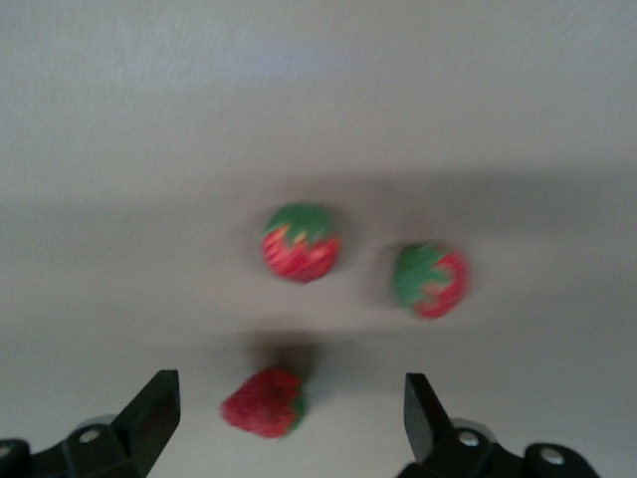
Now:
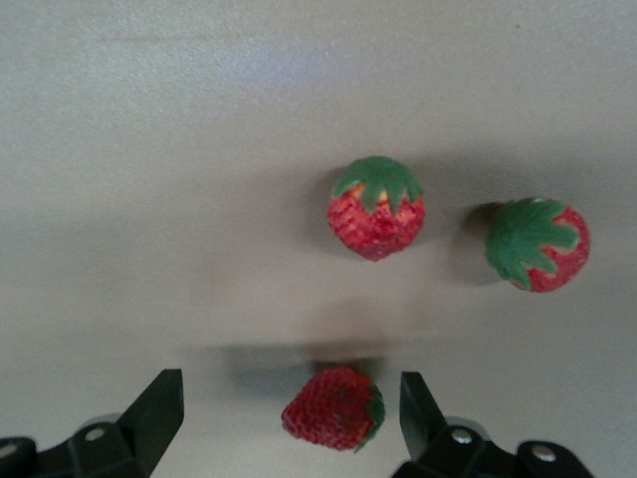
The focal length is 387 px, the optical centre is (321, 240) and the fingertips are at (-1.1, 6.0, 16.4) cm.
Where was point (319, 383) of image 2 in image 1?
[254, 382]
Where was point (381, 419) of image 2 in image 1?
[304, 414]
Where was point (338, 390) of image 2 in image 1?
[269, 389]
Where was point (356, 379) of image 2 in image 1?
[286, 379]
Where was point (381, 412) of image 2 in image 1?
[304, 408]
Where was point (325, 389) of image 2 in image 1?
[258, 388]
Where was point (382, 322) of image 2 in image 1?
[310, 331]
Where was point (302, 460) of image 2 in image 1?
[241, 446]
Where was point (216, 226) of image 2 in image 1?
[177, 244]
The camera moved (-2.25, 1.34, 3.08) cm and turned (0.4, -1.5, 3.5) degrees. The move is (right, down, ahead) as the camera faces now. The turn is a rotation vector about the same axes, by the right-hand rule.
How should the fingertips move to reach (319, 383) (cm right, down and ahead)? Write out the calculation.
Same point in image 1: (254, 382)
Lens distortion: small
With the camera's turn undone = (254, 382) rotated by (-0.4, 1.5, -3.5) degrees = (273, 388)
Disparity in x = 273 − 319 = -46 px
Pixels from centre = 273 − 321 = -48 px
Depth = (focal length × move right − pixels from centre × move ahead) / disparity = (387 × (-2.25) − (-48) × 3.08) / (-46) = (-870.75 − (-147.84)) / (-46) = -722.91 / (-46) = 15.7 cm
Right of the camera = (x − centre x) × depth / focal length = (319 − 321) × 15.7 / 387 = -0.1 cm
Down from the camera = (y − centre y) × depth / focal length = (383 − 240) × 15.7 / 387 = 5.8 cm
Offset = (right, down, depth) − fingertips = (-0.1, 5.8, 15.7) − (-1.1, 6.0, 16.4) = (1.0, -0.2, -0.7) cm
Would closing now pinch that exact spot? yes
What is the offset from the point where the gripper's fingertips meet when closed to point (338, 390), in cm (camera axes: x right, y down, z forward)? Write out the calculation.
Same point in image 1: (269, 389)
Lens distortion: small
With the camera's turn undone = (269, 389) rotated by (-0.4, 1.5, -3.5) degrees = (288, 394)
Disparity in x = 288 − 338 = -50 px
Pixels from centre = 288 − 321 = -33 px
Depth = (focal length × move right − pixels from centre × move ahead) / disparity = (387 × (-2.25) − (-33) × 3.08) / (-50) = (-870.75 − (-101.64)) / (-50) = -769.11 / (-50) = 15.4 cm
Right of the camera = (x − centre x) × depth / focal length = (338 − 321) × 15.4 / 387 = 0.7 cm
Down from the camera = (y − centre y) × depth / focal length = (390 − 240) × 15.4 / 387 = 6.0 cm
Offset = (right, down, depth) − fingertips = (0.7, 6.0, 15.4) − (-1.1, 6.0, 16.4) = (1.8, 0.0, -1.0) cm
Would closing now pinch that exact spot? yes
